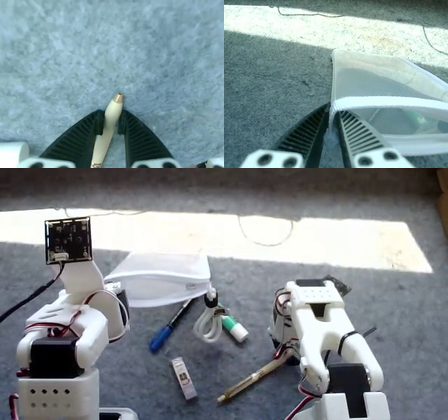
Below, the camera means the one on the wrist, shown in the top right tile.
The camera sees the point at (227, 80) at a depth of 28.6 centimetres.
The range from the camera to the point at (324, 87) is 28.6 centimetres.
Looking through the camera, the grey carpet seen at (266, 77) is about 29.0 centimetres away.
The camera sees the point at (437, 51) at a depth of 31.6 centimetres.
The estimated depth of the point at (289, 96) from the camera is 28.0 centimetres.
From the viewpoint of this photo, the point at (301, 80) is 29.0 centimetres away.
